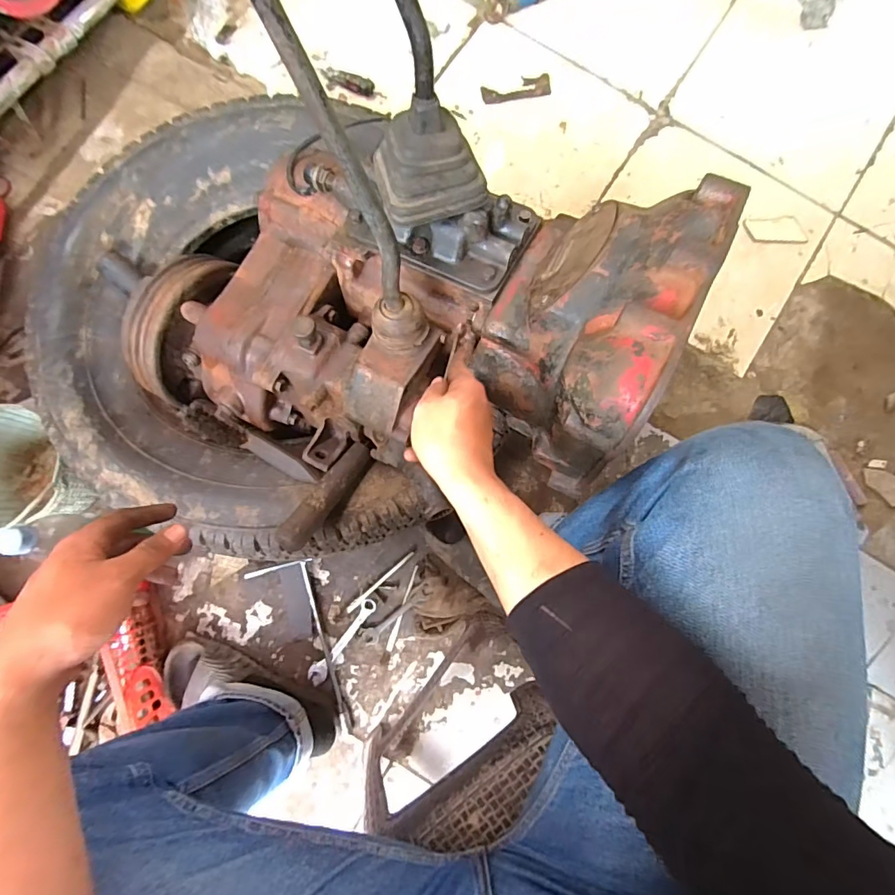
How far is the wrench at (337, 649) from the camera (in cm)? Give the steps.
Opposite edges: (372, 599), (312, 683)
Actual size across the view ≈ 17.4 cm
Apparent size = √((372 − 312)² + (683 − 599)²) = 103 px
Focal length ≈ 470 px
Depth = focal length × actual size / apparent size = 470 × 17.4 / 103 = 79.4 cm
